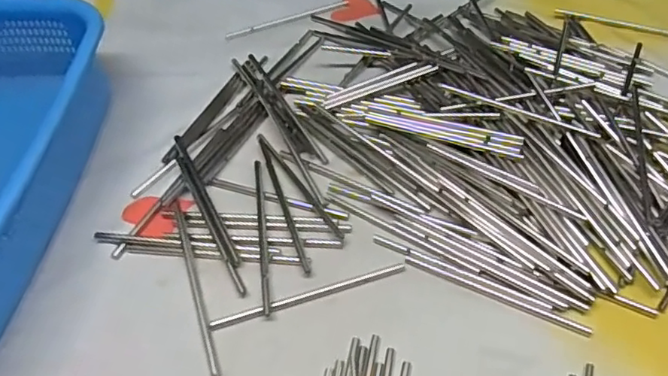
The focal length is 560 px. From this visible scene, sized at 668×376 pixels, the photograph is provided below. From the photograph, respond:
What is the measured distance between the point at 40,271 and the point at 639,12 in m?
0.520

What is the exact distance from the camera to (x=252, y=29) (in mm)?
526

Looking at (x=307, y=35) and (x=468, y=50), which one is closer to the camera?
(x=468, y=50)

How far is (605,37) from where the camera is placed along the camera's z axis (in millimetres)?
468

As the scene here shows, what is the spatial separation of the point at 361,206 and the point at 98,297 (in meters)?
0.169

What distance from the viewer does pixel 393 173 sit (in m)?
0.410

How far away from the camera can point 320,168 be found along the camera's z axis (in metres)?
0.421

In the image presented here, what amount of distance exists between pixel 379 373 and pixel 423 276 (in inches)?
2.57

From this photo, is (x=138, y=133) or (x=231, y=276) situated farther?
(x=138, y=133)

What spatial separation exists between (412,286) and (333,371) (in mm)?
68

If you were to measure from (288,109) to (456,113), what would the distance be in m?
0.132

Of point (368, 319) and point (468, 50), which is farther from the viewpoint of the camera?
point (468, 50)

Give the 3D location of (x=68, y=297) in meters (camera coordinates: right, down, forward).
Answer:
(-0.159, 0.065, 0.379)

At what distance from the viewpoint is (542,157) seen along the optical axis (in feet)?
1.259

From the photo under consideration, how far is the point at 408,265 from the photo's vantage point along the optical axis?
1.202 feet

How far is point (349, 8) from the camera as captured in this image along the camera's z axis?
0.535 m

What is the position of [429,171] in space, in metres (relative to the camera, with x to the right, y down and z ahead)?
(0.069, -0.012, 0.402)

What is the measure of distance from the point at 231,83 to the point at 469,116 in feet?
0.652

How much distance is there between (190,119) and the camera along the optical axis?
0.457 meters

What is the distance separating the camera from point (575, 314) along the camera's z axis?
12.98 inches

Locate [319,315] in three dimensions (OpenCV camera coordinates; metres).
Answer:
(-0.008, 0.077, 0.354)

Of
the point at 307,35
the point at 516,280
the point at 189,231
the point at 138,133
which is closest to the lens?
the point at 516,280

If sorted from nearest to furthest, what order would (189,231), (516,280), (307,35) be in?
(516,280), (189,231), (307,35)
